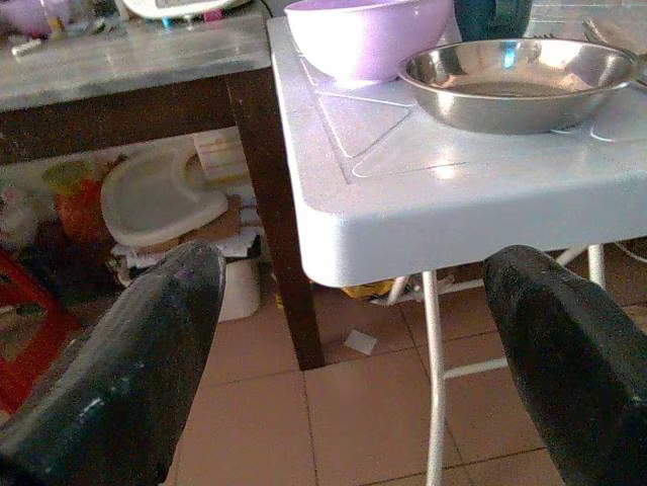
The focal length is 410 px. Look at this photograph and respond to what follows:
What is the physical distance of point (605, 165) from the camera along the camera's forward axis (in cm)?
19.4

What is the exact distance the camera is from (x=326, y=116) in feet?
0.97

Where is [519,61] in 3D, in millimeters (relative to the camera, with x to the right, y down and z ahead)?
(143, -126, 297)

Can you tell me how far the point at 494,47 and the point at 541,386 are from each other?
0.964ft

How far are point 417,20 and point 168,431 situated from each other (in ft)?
1.00

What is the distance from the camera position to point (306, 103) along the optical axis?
0.33 m

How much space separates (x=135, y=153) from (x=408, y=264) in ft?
4.04

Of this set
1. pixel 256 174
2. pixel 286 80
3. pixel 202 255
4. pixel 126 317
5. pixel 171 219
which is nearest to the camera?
pixel 126 317

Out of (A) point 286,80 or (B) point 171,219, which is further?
(B) point 171,219

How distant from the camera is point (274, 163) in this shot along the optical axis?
61.2cm

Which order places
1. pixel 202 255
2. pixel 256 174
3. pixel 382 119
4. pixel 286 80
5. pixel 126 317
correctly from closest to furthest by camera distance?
1. pixel 126 317
2. pixel 202 255
3. pixel 382 119
4. pixel 286 80
5. pixel 256 174

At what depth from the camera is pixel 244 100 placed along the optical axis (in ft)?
1.81

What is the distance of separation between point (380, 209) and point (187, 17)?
2.596ft

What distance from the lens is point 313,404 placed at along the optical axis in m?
0.88

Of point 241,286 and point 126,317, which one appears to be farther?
point 241,286

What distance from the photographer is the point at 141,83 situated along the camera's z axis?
1.662ft

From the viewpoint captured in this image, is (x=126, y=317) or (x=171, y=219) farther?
(x=171, y=219)

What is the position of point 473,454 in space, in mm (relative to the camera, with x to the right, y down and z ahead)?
(282, 406, 761)

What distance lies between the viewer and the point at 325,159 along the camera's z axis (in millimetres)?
238

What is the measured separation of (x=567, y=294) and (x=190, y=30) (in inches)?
30.71

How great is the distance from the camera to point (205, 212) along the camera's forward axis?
39.61 inches

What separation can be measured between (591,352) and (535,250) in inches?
1.33

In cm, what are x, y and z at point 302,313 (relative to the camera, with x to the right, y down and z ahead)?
(-4.0, 15.6, 83.2)
